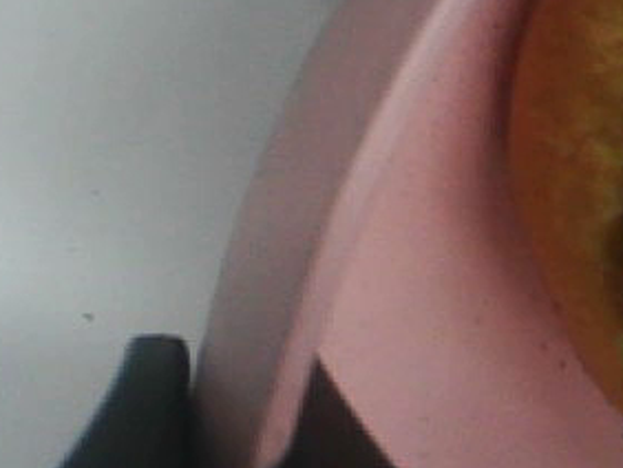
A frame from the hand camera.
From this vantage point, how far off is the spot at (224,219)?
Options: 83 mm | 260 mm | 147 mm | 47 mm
260 mm
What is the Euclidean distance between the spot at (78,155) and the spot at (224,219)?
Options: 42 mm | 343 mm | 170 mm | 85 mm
42 mm
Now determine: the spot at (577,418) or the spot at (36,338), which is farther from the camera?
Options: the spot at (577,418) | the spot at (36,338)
the spot at (36,338)
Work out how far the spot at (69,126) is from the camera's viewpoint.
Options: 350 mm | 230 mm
230 mm
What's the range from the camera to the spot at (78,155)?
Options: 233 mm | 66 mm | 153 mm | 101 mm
233 mm
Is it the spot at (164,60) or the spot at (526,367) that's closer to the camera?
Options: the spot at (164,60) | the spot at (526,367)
the spot at (526,367)
